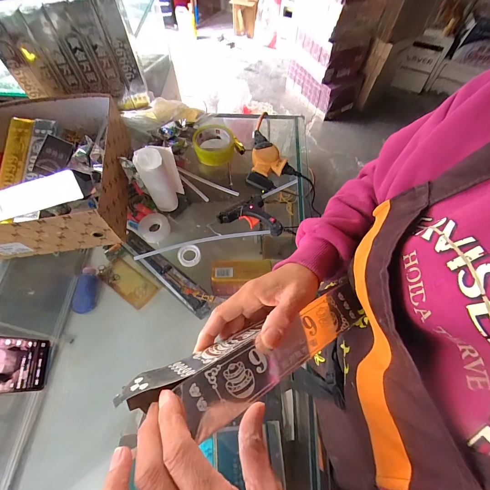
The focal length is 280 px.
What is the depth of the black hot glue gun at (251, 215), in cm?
56.9
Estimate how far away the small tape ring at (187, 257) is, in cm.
54.0
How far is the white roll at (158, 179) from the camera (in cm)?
54.2
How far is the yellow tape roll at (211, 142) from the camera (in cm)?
66.6
